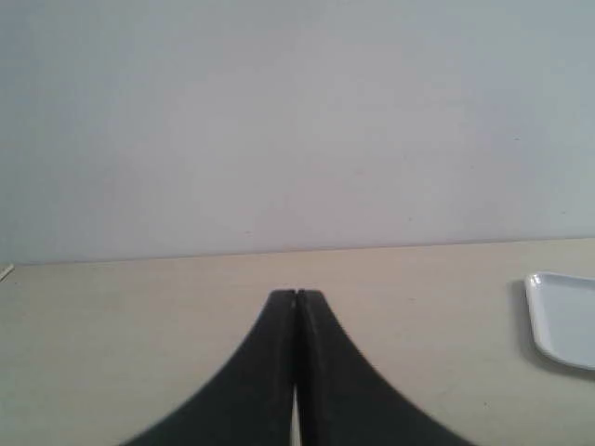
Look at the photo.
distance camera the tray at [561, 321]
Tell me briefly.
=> From the lens, the tray at [561, 321] is about 51.4 centimeters away.
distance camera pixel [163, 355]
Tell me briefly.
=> From the lens, pixel [163, 355] is about 47.2 centimeters away.
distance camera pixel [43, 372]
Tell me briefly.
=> From the lens, pixel [43, 372] is about 45.2 centimeters away.
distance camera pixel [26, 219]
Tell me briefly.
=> From the lens, pixel [26, 219] is about 65.1 centimeters away.
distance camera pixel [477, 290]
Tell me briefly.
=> From the lens, pixel [477, 290] is about 58.4 centimeters away.
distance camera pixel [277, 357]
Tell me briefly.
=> From the lens, pixel [277, 357] is about 8.3 centimeters away.
